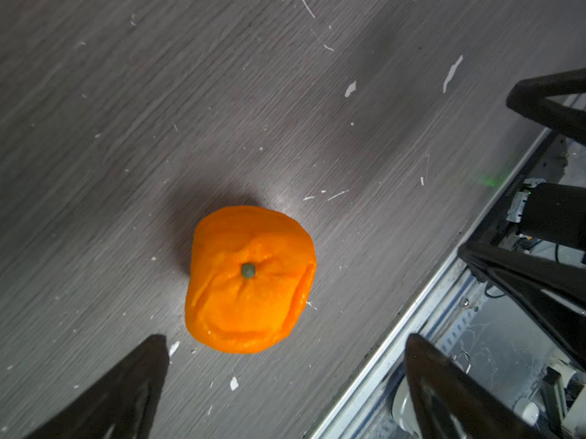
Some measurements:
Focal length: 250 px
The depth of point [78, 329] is 132 mm.
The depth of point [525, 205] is 299 mm.
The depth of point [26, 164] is 105 mm.
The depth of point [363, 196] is 207 mm.
